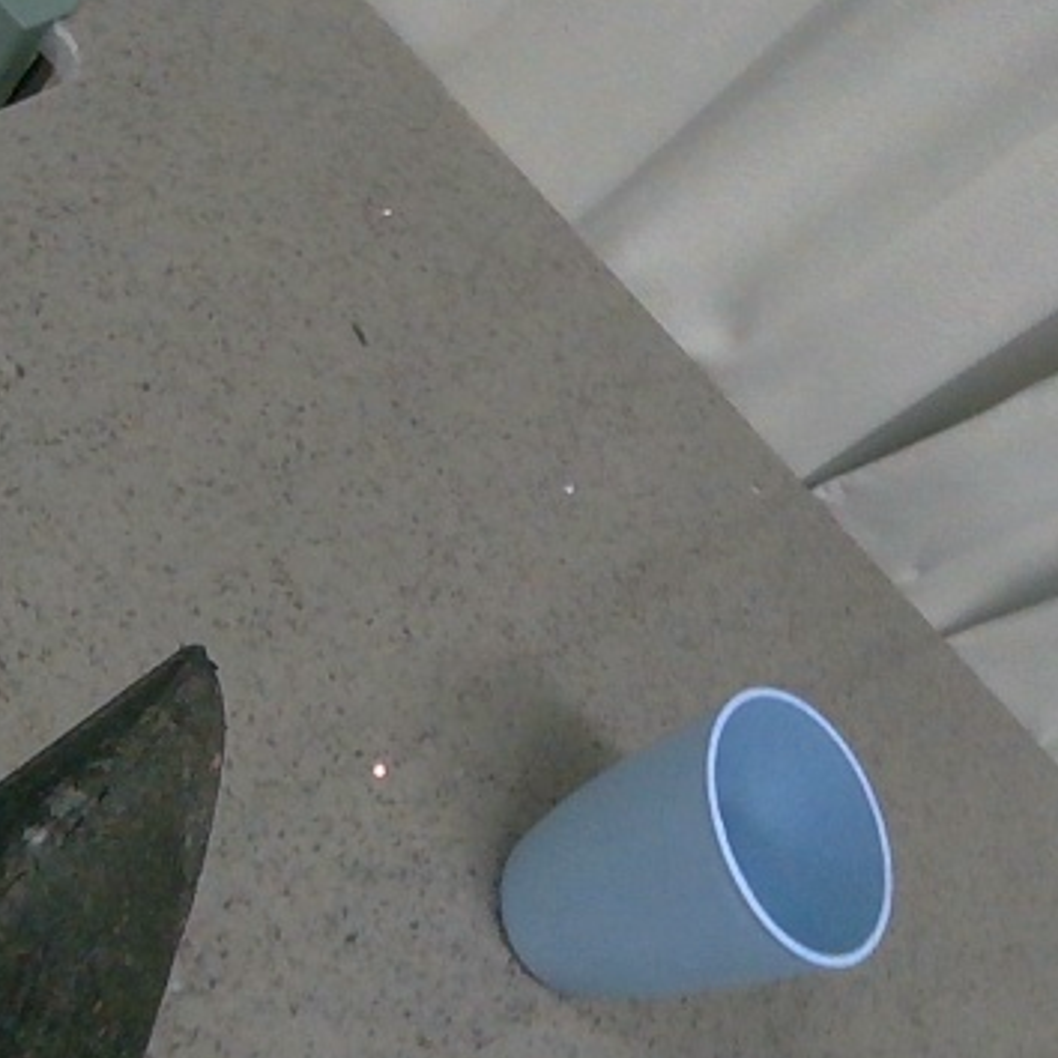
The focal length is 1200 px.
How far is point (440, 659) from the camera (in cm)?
40.7
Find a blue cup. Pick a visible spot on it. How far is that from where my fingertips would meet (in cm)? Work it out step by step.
Where the fingertips would meet: pixel (722, 699), depth ≈ 10.2 cm
Blue cup: pixel (700, 856), depth ≈ 30.8 cm
Forward = object depth - fingertip depth = 30.8 - 10.2 = 20.6 cm
Right of the fingertips ≈ 1.5 cm
Down from the fingertips ≈ 7.8 cm
Distance = √(forward² + right² + down²) = √(20.6² + 1.5² + 7.8²) = 22.1 cm
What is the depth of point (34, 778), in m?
0.080
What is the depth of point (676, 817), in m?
0.317
